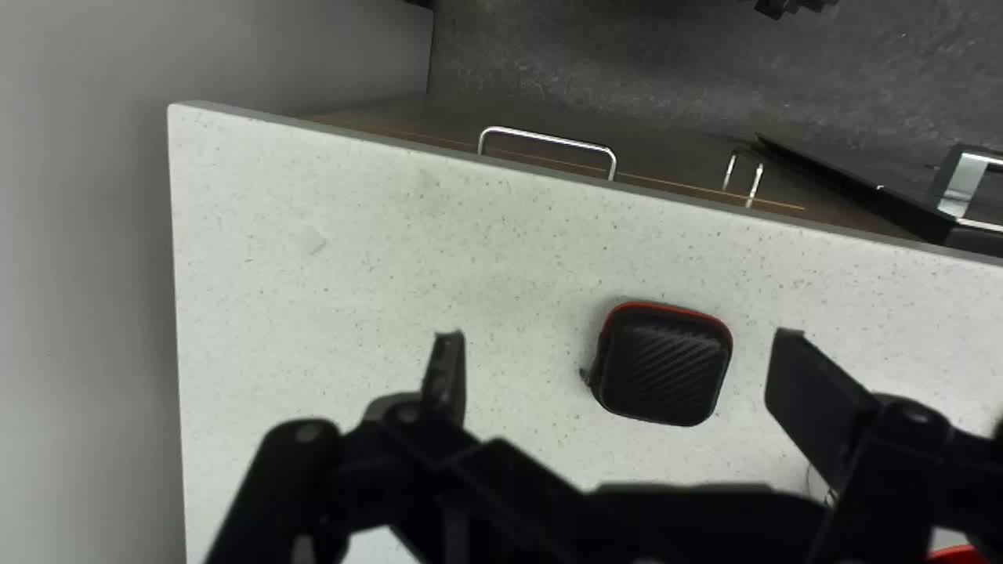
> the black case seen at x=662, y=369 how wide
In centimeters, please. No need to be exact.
Approx. 8 centimeters
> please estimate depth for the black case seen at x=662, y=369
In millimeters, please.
Approx. 336 millimeters
